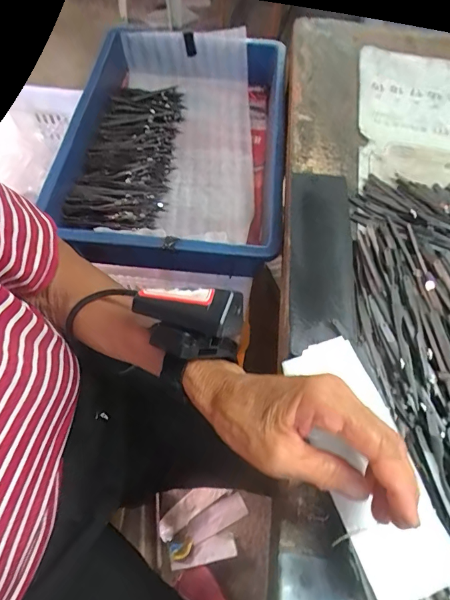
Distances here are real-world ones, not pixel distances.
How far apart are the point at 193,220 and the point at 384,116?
0.267 meters

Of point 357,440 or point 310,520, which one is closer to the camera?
point 357,440

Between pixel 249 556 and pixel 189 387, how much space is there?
72.0 cm

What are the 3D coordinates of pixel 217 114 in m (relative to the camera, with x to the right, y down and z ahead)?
(-0.012, -0.298, 0.643)

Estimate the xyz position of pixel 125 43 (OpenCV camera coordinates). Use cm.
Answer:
(-15.9, -41.3, 64.2)

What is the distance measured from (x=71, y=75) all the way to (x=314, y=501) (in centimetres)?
140.2

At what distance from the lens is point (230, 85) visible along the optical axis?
670 millimetres

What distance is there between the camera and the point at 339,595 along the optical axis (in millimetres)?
261

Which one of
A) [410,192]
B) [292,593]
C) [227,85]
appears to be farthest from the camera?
[227,85]

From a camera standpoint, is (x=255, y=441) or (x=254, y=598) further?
(x=254, y=598)

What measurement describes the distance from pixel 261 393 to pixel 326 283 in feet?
0.559

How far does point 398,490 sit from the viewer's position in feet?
0.631

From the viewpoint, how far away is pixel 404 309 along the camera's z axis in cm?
34.5

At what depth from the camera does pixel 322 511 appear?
287 mm

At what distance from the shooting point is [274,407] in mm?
214

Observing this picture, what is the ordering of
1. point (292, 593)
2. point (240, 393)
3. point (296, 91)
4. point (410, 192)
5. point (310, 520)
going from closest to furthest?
point (240, 393) < point (292, 593) < point (310, 520) < point (410, 192) < point (296, 91)

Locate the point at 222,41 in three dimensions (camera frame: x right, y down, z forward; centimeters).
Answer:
(-0.4, -40.0, 61.7)

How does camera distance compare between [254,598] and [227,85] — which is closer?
[227,85]

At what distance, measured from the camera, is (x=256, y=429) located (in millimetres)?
216

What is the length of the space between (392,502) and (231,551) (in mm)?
724

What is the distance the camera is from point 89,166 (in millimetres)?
547

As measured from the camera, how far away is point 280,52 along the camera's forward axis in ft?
1.925

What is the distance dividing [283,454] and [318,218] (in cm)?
25.1
